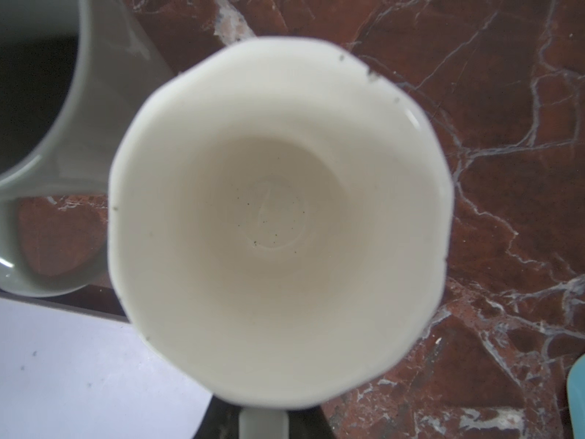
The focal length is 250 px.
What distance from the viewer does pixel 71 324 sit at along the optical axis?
0.161m

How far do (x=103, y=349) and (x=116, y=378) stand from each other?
0.023 metres

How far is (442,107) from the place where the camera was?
0.186 m

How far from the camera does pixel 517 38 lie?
7.41 inches

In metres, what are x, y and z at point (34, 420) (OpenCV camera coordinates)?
(-0.199, 0.146, 0.164)

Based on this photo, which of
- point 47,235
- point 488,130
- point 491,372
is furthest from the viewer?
point 491,372

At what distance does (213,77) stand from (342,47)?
0.489 feet

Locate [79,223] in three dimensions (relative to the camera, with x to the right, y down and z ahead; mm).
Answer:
(-153, 3, 158)

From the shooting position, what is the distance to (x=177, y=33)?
156 millimetres

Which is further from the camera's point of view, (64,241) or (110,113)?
(64,241)

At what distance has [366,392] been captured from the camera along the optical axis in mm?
201

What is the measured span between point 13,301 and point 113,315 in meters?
0.073

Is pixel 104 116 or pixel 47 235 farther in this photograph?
pixel 47 235

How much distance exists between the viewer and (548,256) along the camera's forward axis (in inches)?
8.20

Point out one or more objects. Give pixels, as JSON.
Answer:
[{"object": "upright cream mug", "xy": [279, 212]}]

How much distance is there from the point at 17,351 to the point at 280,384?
8.91 inches

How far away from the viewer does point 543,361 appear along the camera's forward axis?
21.8cm

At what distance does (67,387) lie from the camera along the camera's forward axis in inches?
6.49
